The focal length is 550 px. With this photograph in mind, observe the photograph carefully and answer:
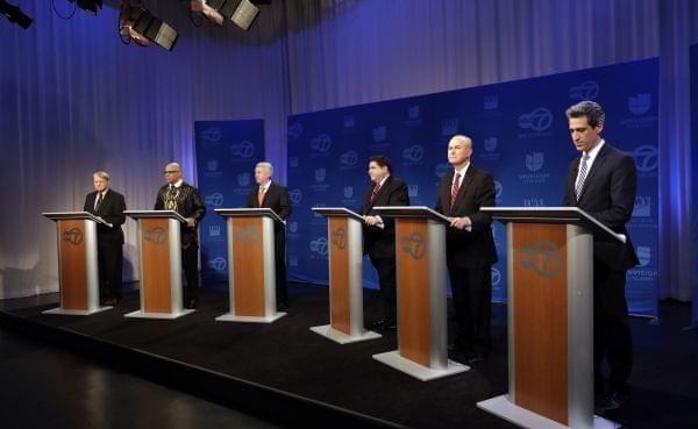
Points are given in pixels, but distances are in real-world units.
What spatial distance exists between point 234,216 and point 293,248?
2.81m

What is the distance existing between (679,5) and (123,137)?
731cm

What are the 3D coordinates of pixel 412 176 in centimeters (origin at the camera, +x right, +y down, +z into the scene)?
(74, -45, 649)

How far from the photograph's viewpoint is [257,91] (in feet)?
30.9

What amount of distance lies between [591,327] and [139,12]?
20.9 feet

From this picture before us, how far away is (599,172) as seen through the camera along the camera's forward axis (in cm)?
262

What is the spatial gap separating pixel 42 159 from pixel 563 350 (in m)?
7.37

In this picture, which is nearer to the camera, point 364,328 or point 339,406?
point 339,406

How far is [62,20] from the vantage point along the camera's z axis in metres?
7.78

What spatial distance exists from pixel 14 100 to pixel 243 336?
5.12m

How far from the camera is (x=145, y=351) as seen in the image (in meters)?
4.16

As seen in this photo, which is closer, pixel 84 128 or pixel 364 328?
pixel 364 328

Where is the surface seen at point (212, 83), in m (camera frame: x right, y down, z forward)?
(-2.29, -2.20, 9.26)

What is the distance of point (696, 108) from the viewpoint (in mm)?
4402

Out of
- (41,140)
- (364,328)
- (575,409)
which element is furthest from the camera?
(41,140)

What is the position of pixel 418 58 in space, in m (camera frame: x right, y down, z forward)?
(0.91, -2.04, 7.24)

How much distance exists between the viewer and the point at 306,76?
29.0 ft

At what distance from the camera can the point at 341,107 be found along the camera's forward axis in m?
7.57

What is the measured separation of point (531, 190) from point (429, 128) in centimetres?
142

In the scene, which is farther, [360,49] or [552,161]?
[360,49]

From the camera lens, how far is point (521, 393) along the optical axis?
2.67m

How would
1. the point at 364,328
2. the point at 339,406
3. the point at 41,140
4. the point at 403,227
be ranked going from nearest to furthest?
the point at 339,406
the point at 403,227
the point at 364,328
the point at 41,140

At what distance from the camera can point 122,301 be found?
6379mm
